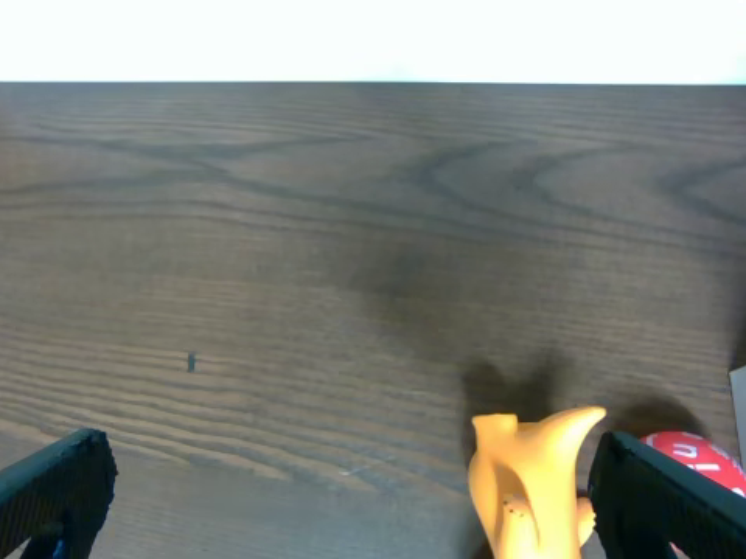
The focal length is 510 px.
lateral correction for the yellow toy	Right.
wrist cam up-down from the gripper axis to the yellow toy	15.1 cm down.
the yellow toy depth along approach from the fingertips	10.5 cm.
